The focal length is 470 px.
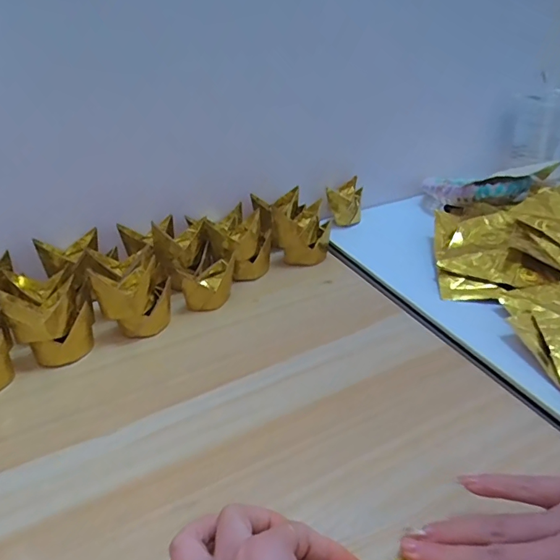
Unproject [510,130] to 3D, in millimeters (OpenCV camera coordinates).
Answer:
(312, -202, 637)

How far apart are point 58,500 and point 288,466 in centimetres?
14.6

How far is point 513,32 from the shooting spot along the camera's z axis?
0.404 meters

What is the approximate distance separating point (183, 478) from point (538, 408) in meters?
0.252

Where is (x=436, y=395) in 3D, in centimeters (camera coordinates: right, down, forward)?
(11.9, 8.8, 35.8)

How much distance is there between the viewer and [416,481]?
0.978 ft

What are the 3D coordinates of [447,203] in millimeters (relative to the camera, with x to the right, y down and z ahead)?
(217, -100, 608)

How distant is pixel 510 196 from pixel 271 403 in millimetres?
392

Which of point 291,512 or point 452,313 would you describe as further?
point 452,313

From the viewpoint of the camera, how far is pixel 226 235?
19.62 inches

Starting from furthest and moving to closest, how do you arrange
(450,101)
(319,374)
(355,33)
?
(450,101) → (355,33) → (319,374)

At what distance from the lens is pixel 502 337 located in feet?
1.300

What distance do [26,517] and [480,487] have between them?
26.9cm

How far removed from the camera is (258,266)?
498mm

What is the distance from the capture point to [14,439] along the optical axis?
13.19 inches

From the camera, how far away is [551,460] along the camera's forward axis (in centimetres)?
30.5

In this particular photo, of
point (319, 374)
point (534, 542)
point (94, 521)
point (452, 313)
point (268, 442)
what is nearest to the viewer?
point (534, 542)

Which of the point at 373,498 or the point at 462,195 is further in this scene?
the point at 462,195

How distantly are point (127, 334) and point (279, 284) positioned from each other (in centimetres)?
16.2

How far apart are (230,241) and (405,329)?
19.4cm

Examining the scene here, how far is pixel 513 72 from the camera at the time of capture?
495 millimetres

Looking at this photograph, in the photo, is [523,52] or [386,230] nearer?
[523,52]

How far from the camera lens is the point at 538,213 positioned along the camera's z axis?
1.632 ft
